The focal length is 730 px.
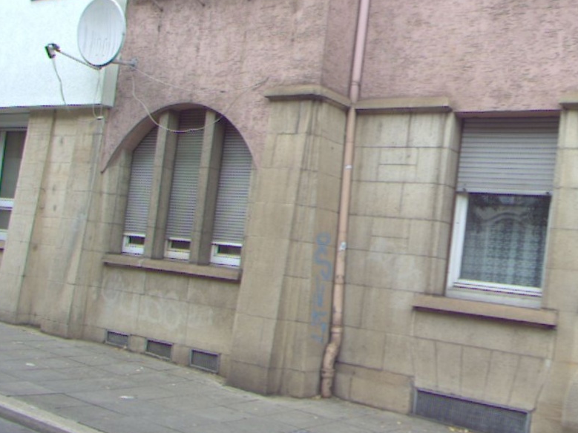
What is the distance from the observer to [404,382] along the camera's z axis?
293 inches

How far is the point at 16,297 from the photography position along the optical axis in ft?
35.7

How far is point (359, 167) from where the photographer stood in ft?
27.0

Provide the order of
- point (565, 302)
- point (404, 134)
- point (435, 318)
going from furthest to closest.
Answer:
point (404, 134) > point (435, 318) > point (565, 302)

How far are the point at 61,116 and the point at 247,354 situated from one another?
4.94m

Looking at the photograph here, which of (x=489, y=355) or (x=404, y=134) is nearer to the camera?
(x=489, y=355)

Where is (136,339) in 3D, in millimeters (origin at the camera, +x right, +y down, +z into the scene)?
(-1860, 1501, 9553)

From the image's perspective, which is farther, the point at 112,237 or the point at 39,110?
the point at 39,110

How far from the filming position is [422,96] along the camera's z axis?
786 cm

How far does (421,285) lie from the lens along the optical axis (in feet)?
24.7

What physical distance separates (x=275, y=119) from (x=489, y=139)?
236 centimetres

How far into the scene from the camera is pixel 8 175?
1280 cm

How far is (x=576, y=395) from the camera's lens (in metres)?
5.84

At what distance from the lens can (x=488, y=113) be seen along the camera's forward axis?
24.3 feet

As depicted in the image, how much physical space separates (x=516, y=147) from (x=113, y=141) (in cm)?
540

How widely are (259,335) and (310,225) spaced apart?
124 centimetres

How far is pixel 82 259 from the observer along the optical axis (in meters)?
10.2

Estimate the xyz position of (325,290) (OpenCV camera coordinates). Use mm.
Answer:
(406, 777, 8006)

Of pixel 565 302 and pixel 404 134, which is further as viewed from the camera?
pixel 404 134

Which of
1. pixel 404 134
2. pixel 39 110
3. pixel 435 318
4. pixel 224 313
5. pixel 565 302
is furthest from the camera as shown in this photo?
pixel 39 110

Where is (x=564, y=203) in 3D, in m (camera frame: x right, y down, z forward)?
(2.58, -0.13, 6.61)

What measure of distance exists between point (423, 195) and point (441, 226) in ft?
1.27

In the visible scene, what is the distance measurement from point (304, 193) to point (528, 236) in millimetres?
2431
